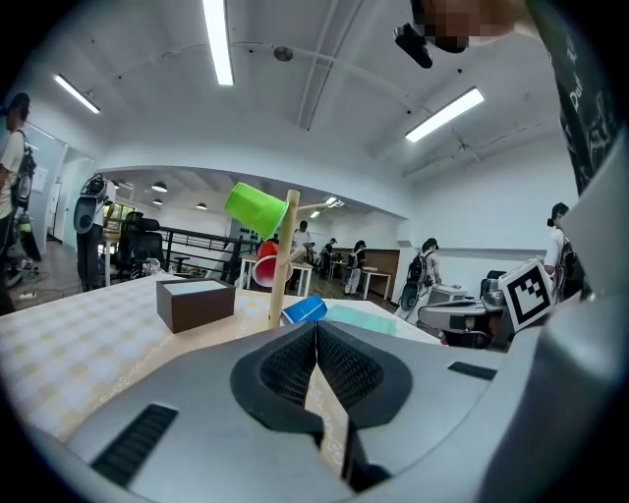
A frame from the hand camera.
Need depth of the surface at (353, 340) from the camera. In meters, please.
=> 0.077 m.
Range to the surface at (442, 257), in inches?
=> 110.6 in.
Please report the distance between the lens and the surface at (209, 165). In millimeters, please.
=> 2330 mm.
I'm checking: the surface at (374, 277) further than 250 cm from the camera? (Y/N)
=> Y.
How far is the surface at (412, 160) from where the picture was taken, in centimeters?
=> 302.5 cm.
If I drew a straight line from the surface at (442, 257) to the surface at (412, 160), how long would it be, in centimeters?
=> 250.6 cm.
